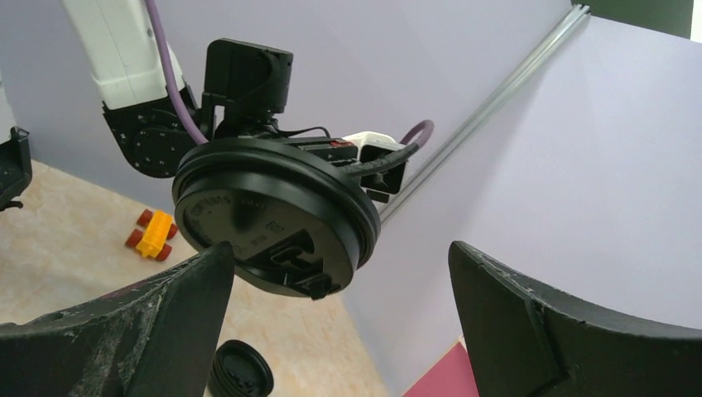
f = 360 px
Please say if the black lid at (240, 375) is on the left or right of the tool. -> left
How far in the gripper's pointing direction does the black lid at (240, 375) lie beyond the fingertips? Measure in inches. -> 2
